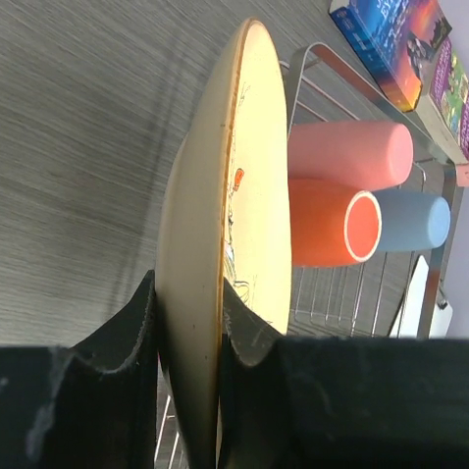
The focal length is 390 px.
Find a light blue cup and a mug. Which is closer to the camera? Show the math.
Light blue cup: pixel (416, 218), depth ≈ 38.3 cm
Mug: pixel (336, 218), depth ≈ 29.2 cm
Depths: 29.2 < 38.3
Answer: mug
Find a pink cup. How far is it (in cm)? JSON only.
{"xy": [357, 154], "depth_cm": 33.3}
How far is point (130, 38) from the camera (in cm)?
31.0
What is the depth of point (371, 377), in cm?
3.3
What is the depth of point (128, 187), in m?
0.32
